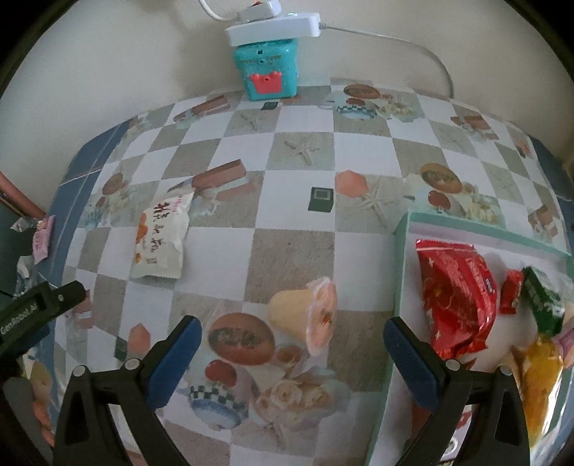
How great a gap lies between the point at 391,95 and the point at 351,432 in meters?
0.395

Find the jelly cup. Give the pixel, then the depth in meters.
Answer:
[307,314], 0.116 meters

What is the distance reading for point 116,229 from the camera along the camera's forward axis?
0.207 m

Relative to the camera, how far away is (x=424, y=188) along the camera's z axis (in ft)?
0.589

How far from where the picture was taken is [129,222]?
207mm

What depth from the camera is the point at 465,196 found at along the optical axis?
17.2 cm

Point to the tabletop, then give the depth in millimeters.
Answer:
(287, 247), 174 millimeters

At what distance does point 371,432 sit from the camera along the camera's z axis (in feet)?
0.380

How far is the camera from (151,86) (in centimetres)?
26.3

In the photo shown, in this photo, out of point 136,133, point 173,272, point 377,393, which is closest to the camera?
point 377,393

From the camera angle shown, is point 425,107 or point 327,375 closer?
point 327,375

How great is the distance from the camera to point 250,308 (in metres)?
0.161

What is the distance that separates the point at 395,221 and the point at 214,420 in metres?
0.222

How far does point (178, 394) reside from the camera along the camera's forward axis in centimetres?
13.9

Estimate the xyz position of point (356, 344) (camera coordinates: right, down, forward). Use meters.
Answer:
(0.047, 0.065, 0.143)

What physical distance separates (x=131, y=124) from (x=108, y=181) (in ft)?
0.511

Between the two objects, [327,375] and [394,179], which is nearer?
[327,375]

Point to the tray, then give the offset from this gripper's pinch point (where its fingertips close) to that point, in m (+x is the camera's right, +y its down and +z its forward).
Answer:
(402,272), offset (0.070, -0.024, -0.001)

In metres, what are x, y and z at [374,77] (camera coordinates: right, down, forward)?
(0.132, -0.277, 0.250)

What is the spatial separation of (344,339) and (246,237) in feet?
0.368
